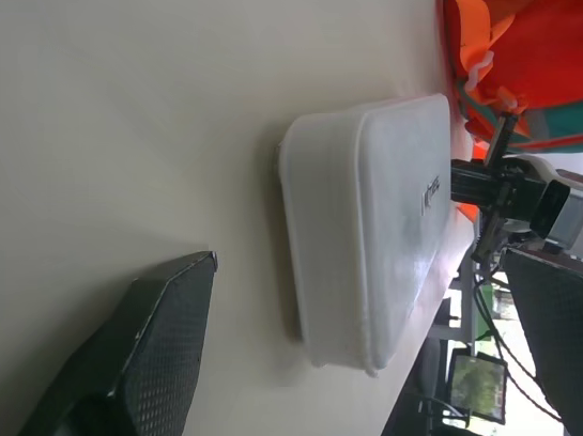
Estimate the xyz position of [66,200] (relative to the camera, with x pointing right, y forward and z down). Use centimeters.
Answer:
(-3.9, 7.4, -0.3)

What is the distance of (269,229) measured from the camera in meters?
0.12

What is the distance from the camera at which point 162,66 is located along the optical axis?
0.09 metres

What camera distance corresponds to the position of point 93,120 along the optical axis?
78mm

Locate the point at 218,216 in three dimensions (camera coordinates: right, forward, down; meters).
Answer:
(-0.018, 0.105, 0.000)

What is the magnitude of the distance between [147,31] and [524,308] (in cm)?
9.7

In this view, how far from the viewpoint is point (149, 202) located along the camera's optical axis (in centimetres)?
8.8

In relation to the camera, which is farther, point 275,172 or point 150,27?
point 275,172

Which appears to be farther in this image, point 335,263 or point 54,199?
point 335,263

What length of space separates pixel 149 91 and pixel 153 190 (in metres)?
0.02

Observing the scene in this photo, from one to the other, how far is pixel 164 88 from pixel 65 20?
0.02 m

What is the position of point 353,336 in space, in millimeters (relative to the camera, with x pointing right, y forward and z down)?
(18, 123, 35)

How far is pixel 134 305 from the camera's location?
2.66 inches

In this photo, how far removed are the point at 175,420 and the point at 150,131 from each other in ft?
0.18

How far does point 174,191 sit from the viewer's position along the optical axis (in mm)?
94

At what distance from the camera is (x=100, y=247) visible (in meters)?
0.08

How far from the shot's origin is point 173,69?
0.303 ft

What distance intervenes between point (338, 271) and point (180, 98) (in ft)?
0.20

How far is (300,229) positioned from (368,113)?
0.04 m

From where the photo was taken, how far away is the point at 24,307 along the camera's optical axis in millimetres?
69
